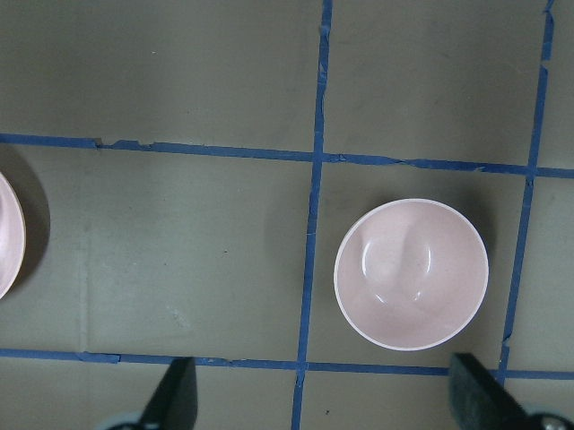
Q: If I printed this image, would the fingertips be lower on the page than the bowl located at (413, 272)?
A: yes
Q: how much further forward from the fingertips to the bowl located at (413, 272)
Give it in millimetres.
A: roughly 297 mm
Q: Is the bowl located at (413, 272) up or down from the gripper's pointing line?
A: down
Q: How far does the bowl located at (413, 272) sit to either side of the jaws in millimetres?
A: 124 mm right
